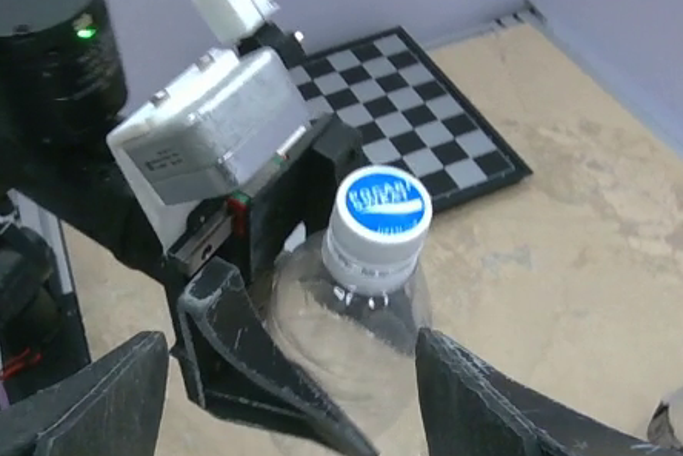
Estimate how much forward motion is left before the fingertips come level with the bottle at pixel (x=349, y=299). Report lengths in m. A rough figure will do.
0.04 m
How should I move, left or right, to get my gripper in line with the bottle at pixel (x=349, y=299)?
Right
